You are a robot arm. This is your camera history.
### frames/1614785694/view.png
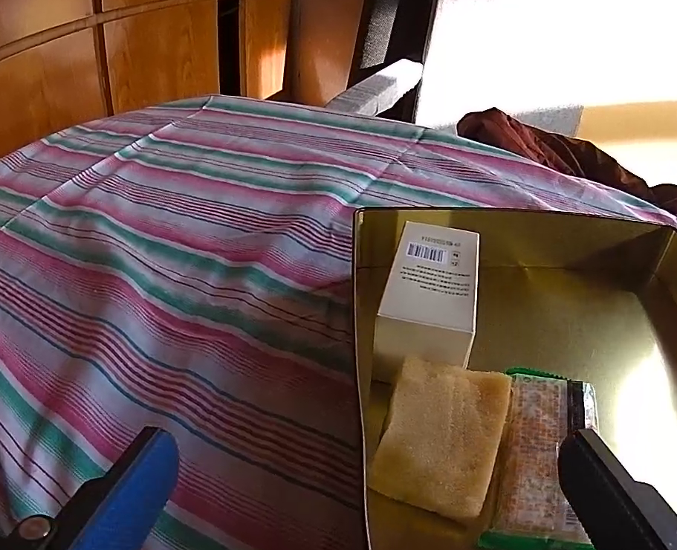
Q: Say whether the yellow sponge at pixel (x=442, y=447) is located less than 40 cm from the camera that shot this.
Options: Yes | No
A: Yes
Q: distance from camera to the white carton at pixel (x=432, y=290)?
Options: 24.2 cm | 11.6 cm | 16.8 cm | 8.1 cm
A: 24.2 cm
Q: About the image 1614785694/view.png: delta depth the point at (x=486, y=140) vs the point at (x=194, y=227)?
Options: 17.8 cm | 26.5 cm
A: 17.8 cm
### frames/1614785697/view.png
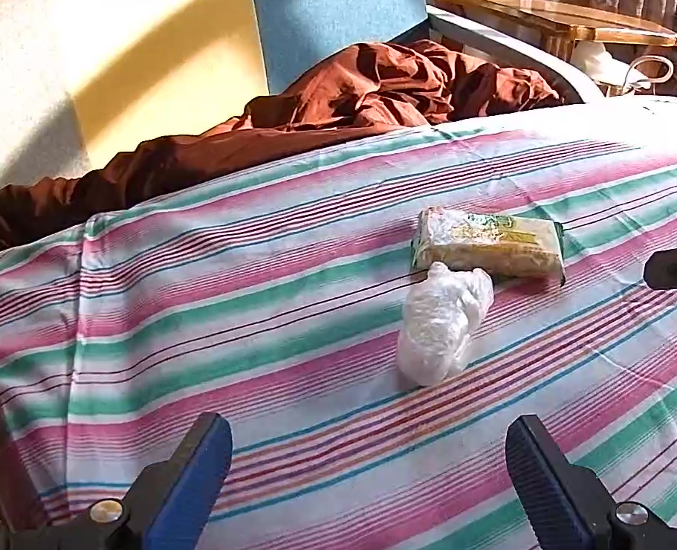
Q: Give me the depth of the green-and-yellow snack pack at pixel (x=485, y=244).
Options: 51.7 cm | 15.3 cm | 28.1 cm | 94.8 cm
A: 28.1 cm
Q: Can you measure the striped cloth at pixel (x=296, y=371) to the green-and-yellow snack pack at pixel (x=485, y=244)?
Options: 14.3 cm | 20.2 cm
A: 14.3 cm
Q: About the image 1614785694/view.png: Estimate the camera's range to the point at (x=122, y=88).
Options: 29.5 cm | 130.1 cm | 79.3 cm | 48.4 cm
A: 79.3 cm
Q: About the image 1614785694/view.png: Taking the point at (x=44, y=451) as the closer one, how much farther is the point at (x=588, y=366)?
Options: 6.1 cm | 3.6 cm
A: 6.1 cm
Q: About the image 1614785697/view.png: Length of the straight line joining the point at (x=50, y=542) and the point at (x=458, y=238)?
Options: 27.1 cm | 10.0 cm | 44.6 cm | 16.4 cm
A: 27.1 cm
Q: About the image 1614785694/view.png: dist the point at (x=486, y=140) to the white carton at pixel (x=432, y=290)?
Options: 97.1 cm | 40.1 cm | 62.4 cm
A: 40.1 cm
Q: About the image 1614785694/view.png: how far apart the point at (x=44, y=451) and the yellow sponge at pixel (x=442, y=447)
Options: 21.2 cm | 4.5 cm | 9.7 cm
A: 21.2 cm
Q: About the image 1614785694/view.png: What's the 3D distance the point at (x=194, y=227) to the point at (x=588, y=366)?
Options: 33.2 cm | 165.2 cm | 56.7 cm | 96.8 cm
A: 33.2 cm
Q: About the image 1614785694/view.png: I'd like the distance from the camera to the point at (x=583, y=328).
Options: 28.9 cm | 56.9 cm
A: 28.9 cm
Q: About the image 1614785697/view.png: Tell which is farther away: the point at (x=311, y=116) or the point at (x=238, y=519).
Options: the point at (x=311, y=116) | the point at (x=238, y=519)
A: the point at (x=311, y=116)
